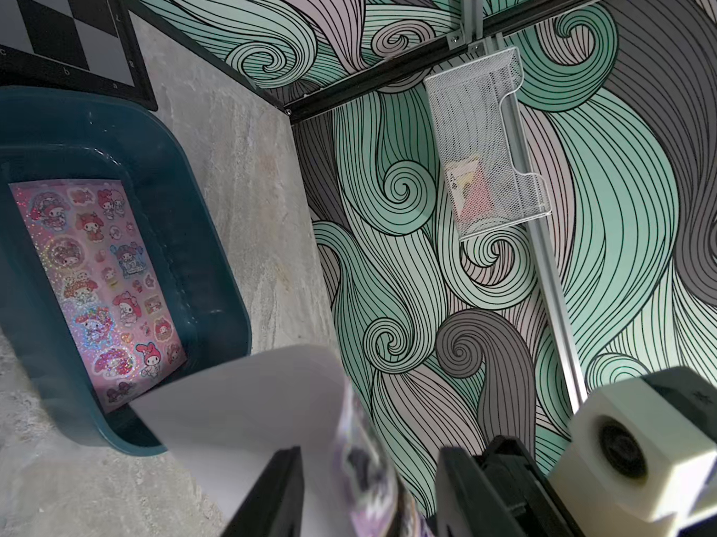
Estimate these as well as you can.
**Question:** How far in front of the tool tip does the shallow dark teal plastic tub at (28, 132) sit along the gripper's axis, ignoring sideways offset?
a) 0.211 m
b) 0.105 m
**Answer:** a) 0.211 m

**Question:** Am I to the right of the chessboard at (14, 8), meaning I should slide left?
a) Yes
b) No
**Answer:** a) Yes

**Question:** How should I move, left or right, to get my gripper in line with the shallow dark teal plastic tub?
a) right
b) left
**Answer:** b) left

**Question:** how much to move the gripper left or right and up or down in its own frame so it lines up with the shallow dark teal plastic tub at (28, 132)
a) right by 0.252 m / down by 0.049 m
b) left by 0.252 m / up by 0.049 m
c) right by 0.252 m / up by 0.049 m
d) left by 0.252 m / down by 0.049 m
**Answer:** b) left by 0.252 m / up by 0.049 m

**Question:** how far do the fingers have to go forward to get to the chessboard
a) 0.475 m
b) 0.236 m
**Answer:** b) 0.236 m

